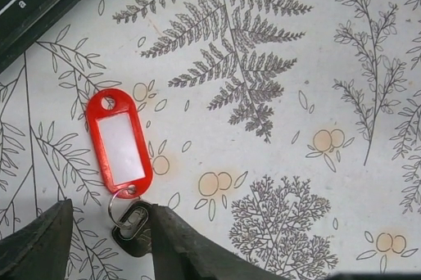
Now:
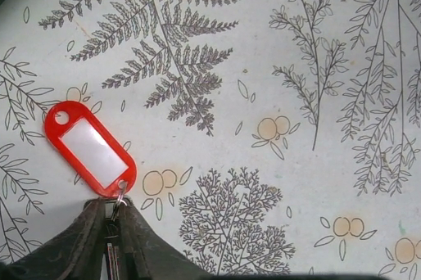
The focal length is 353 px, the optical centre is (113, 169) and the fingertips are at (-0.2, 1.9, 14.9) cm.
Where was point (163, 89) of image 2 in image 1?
[227, 93]
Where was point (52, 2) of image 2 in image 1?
out of view
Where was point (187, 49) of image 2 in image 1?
[254, 55]
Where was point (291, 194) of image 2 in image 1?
[339, 206]
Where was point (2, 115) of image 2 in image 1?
[69, 104]
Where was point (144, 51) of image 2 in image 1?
[212, 54]
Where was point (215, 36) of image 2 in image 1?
[281, 45]
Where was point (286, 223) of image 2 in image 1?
[331, 234]
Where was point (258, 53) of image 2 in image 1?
[321, 66]
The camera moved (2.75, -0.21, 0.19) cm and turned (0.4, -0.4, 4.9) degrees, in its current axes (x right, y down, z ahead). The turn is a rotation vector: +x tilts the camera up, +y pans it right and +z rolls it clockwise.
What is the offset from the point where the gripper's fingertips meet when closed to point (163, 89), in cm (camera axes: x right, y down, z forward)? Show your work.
Match in image 1: (227, 93)
Lens distortion: small
Without the rotation = (227, 93) rotated by (-0.4, 0.4, -4.9) degrees = (223, 86)
Shift in x = 223 - 163 = 60 px
Pixels from centre = 223 - 113 = 110 px
Depth = (focal length * move right - pixels from centre * move ahead) / shift = (353 * 2.75 - 110 * 0.19) / 60 = (970.75 - 20.9) / 60 = 949.85 / 60 = 15.8 cm
Right of the camera = (x - centre x) * depth / focal length = (163 - 113) * 15.8 / 353 = 2.2 cm
Down from the camera = (y - centre y) * depth / focal length = (89 - 169) * 15.8 / 353 = -3.6 cm
Offset = (right, down, depth) - fingertips = (2.2, -3.6, 15.8) - (-0.2, 1.9, 14.9) = (2.4, -5.5, 0.9) cm
Would closing now pinch that exact spot? no
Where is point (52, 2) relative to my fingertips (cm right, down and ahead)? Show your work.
Match in image 1: out of view, so can't triangulate
Depth by eye: about 15.3 cm
Right of the camera = (x - centre x) * depth / focal length = (52 - 113) * 15.3 / 353 = -2.6 cm
Down from the camera = (y - centre y) * depth / focal length = (2 - 169) * 15.3 / 353 = -7.2 cm
Offset = (right, down, depth) - fingertips = (-2.6, -7.2, 15.3) - (-0.2, 1.9, 14.9) = (-2.4, -9.1, 0.4) cm
Would closing now pinch that exact spot? no
